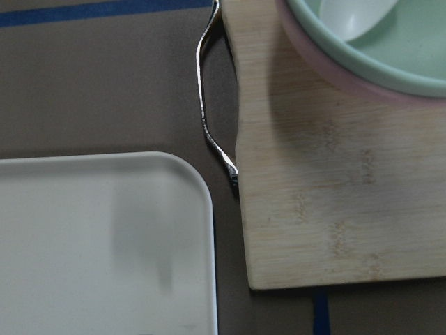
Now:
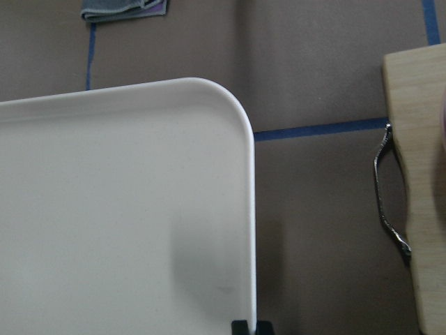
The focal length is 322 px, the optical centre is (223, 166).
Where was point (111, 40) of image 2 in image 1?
out of view
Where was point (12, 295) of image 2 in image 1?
out of view
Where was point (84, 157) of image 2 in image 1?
out of view
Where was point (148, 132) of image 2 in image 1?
out of view
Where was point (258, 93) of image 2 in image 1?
out of view
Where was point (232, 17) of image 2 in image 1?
out of view
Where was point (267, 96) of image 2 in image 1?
out of view
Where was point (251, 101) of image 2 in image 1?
out of view
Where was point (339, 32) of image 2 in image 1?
out of view
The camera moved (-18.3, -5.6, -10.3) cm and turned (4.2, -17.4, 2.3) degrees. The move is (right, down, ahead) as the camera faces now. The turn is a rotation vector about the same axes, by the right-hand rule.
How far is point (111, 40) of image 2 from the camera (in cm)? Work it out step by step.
Match in image 1: out of view, so can't triangulate
Depth ≈ 45.1 cm
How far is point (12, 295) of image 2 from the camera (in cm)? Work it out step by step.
Match in image 1: out of view, so can't triangulate
Depth ≈ 21.4 cm
